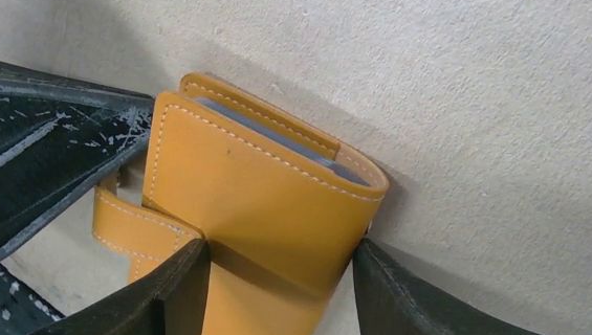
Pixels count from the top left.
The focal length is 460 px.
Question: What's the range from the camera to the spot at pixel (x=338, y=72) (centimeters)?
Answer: 13.6 centimeters.

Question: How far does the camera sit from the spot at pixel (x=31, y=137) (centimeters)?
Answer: 13.8 centimeters.

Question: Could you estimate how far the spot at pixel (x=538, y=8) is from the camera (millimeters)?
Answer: 110 millimeters.

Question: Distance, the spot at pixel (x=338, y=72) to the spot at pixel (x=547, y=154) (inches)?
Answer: 2.4 inches.

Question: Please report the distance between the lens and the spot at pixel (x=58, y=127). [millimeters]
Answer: 142 millimeters.

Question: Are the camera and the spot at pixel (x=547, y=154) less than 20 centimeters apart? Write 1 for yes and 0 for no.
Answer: 1

